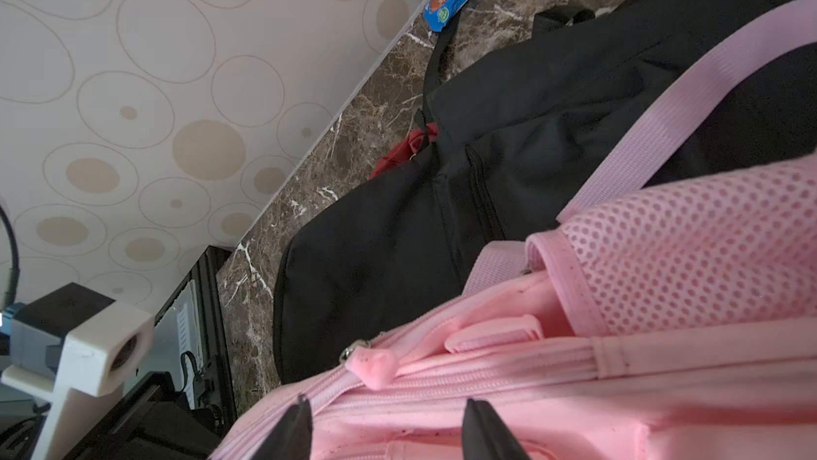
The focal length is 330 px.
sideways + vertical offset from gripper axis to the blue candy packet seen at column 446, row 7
right: 7.0 cm, up: 13.7 cm

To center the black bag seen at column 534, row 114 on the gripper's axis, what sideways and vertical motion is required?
right: 10.9 cm, up: 5.1 cm

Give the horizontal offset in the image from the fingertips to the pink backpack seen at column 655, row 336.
right: 8.0 cm

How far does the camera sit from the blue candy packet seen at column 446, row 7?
around 40.9 cm

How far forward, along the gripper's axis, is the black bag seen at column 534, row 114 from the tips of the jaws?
around 19.7 cm

